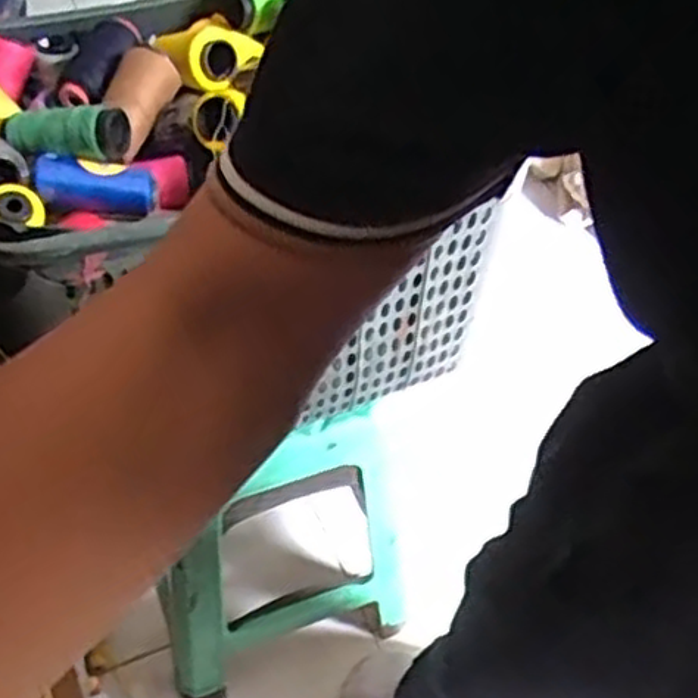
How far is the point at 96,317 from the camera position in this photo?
0.896ft

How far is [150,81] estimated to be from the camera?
0.89m

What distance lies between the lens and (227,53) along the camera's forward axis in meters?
0.93

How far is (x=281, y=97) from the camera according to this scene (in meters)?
0.28

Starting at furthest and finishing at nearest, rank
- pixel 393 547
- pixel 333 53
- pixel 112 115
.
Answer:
pixel 393 547 → pixel 112 115 → pixel 333 53

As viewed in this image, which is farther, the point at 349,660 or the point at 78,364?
the point at 349,660

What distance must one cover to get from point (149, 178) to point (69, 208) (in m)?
0.08

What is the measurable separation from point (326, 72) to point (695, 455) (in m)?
0.25

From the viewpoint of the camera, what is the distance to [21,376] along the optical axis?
26.5 centimetres

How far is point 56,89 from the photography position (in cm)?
87.2

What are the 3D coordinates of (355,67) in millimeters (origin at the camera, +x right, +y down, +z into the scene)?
(2, -91, 297)

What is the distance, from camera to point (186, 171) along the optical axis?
0.88 metres

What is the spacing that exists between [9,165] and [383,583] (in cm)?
72.9

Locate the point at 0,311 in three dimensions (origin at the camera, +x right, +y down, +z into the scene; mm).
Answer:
(-281, -30, 735)

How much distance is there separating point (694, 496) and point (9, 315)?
0.55 meters

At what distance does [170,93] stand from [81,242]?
269 millimetres

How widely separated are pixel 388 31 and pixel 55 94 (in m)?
0.66

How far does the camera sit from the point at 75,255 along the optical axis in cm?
70.6

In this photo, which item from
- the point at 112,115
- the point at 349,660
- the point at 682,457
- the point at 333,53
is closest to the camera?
the point at 333,53

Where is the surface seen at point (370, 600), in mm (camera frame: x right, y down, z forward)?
(29, 344, 1251)

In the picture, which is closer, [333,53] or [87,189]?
[333,53]

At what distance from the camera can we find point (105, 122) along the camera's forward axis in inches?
32.18

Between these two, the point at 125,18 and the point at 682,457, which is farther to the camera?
the point at 125,18
